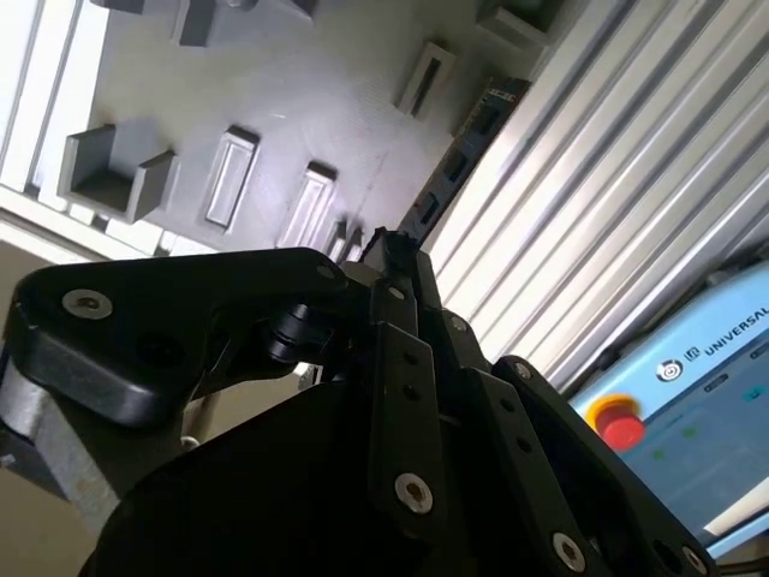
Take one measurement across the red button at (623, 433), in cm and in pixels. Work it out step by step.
Physical size ≈ 3.0 cm
Edge pixels: (607, 408), (633, 447)
Size in pixels = √((633 - 607)² + (447 - 408)²) = 47 px
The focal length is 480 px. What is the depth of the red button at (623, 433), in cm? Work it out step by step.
Distance = focal length · physical size / size in pixels = 480 · 3.0 / 47 = 30.6 cm
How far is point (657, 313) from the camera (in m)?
0.332
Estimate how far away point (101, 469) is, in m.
0.060
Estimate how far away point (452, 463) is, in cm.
8.2
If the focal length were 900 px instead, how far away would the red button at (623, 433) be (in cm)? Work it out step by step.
Distance = focal length · physical size / size in pixels = 900 · 3.0 / 47 = 57.4 cm
